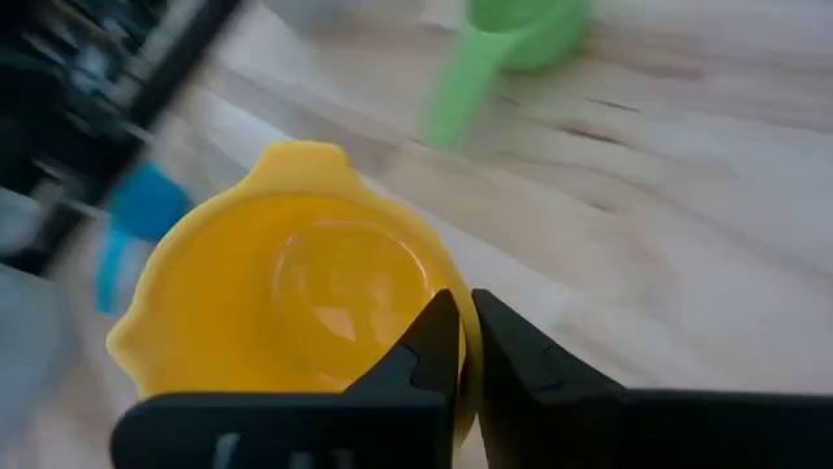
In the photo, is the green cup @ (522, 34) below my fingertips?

no

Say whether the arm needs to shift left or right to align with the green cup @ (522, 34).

right

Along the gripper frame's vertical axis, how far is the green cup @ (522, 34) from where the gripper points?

7.9 centimetres up

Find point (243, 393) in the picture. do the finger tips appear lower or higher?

higher

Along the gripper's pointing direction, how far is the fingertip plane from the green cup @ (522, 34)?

15.5 centimetres

